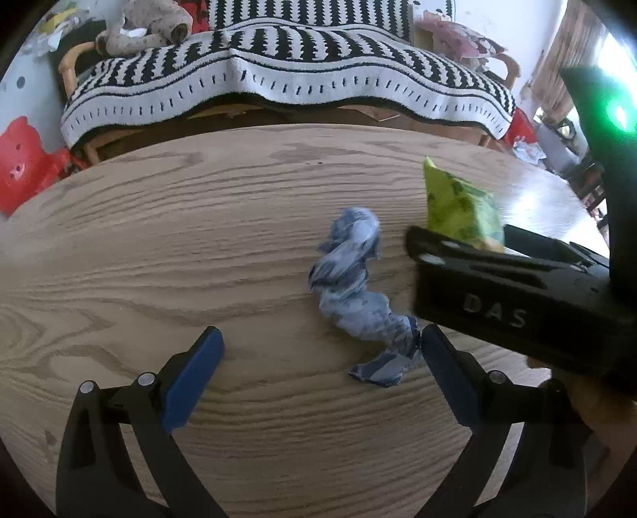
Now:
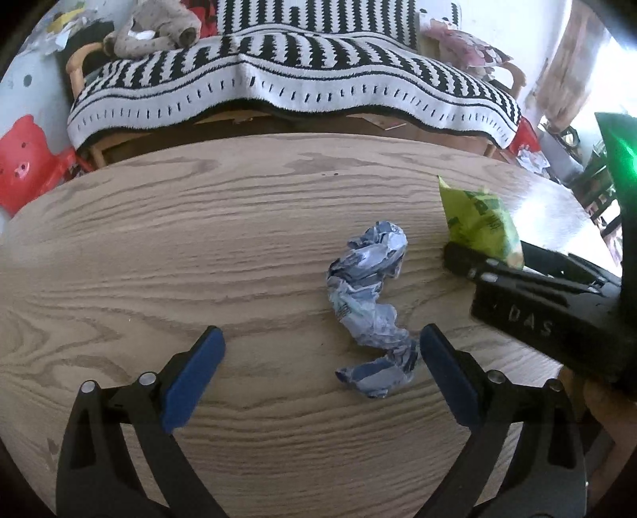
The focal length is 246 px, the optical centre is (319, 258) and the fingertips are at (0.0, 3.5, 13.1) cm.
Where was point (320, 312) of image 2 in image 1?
[301, 296]
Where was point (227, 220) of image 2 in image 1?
[212, 210]
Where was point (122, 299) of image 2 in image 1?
[113, 289]
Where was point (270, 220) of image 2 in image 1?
[253, 208]
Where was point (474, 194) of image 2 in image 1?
[454, 176]
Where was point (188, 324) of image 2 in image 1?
[176, 310]
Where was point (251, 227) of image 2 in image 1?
[235, 216]
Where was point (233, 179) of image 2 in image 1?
[219, 171]
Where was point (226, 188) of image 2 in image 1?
[212, 179]
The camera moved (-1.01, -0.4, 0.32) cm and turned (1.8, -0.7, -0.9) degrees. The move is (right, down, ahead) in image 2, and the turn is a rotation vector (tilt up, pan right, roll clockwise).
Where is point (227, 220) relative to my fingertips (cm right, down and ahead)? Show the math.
Match in image 1: (212, 210)
Lens distortion: too large to triangulate
Estimated depth ≈ 15.7 cm
Right of the camera ≈ -6.3 cm
Down from the camera ≈ -2.6 cm
From the fingertips = (right, down, depth) - fingertips = (-6.3, -2.6, 15.7) - (0.0, 3.5, 13.1) = (-6.3, -6.1, 2.6) cm
Is that point where the fingertips would close? no
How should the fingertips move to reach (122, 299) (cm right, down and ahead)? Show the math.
Match in image 1: (113, 289)
Lens distortion: too large to triangulate
Estimated depth ≈ 11.6 cm
Right of the camera ≈ -12.5 cm
Down from the camera ≈ 2.5 cm
From the fingertips = (right, down, depth) - fingertips = (-12.5, 2.5, 11.6) - (0.0, 3.5, 13.1) = (-12.5, -1.0, -1.5) cm
Is that point where the fingertips would close? no
